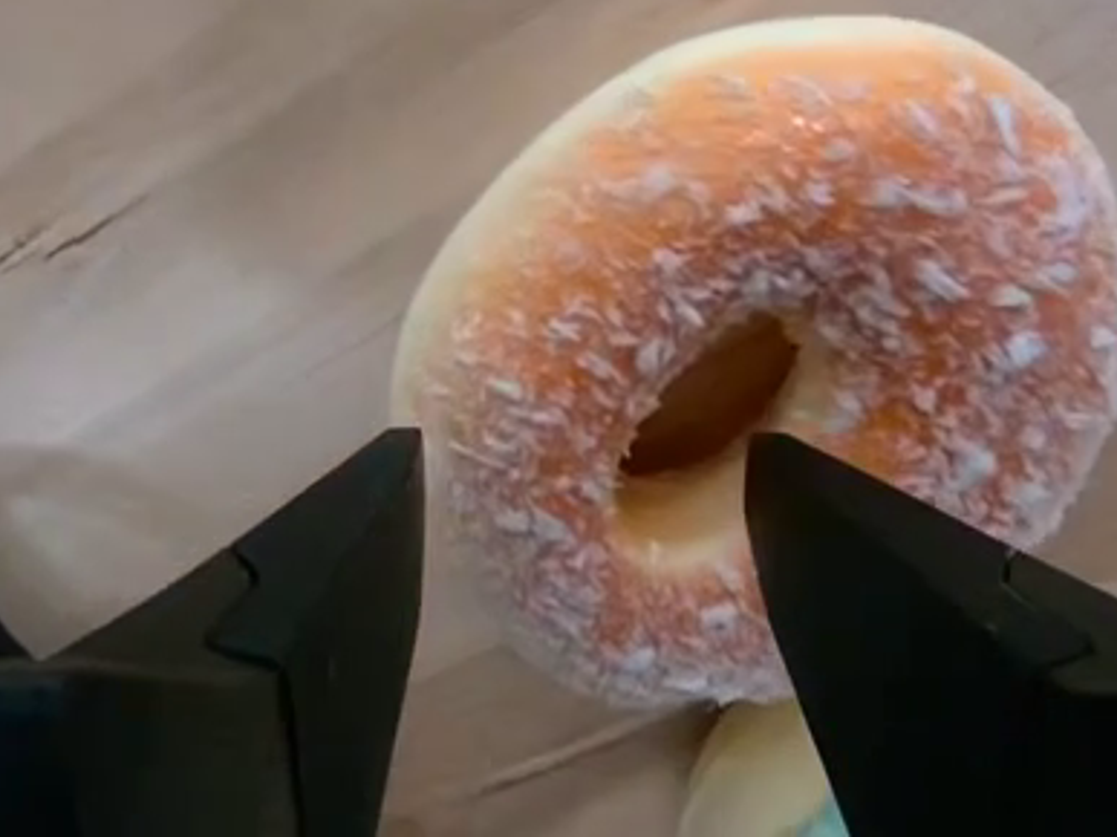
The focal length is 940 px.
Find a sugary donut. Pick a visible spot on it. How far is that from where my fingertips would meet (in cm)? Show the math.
Where the fingertips would meet: at (585, 490), depth ≈ 11.0 cm
Sugary donut: at (795, 246), depth ≈ 11.0 cm
Forward = object depth - fingertip depth = 11.0 - 11.0 = 0.0 cm
Right of the fingertips ≈ 2.5 cm
Down from the fingertips ≈ -2.9 cm
Straight-line distance = √(forward² + right² + down²) = √(0.0² + 2.5² + (-2.9)²) = 3.8 cm
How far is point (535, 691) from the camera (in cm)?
17.9
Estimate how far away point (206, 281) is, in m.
0.16
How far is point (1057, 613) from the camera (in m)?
0.06
